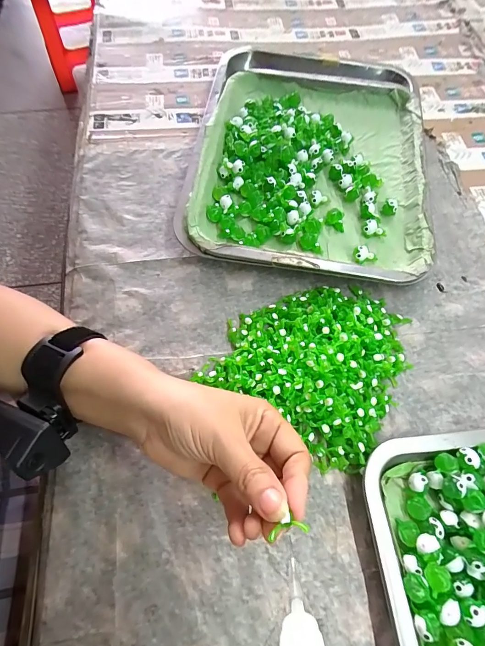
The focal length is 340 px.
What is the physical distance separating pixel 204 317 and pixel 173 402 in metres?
0.13

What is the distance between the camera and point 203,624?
8.97 inches

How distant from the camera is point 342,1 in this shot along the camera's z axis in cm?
57.1

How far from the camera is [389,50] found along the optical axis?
0.52 meters

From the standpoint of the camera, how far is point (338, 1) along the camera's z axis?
56.8cm

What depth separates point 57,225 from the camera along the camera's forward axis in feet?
4.08

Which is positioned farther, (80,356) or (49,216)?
(49,216)

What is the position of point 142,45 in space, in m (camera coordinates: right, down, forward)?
(-0.147, -0.410, 0.504)

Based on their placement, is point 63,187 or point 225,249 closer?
point 225,249

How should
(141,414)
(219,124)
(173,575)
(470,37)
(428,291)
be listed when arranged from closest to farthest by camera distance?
(141,414) < (173,575) < (428,291) < (219,124) < (470,37)

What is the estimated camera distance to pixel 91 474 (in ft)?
0.86

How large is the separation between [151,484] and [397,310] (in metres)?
0.27

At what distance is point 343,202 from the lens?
15.02 inches

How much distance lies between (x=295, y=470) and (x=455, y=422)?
184 millimetres

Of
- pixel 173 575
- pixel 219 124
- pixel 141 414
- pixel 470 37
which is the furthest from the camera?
pixel 470 37

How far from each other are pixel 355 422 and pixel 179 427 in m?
0.15

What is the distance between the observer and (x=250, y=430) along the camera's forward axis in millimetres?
210

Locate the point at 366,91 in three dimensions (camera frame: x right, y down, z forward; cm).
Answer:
(16.1, -30.1, 44.5)

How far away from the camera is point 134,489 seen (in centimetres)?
25.9

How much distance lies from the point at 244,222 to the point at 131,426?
0.24m

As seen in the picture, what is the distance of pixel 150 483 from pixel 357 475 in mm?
161

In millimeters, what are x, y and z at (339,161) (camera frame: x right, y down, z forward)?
(112, -185, 393)

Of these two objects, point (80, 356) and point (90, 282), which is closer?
point (80, 356)
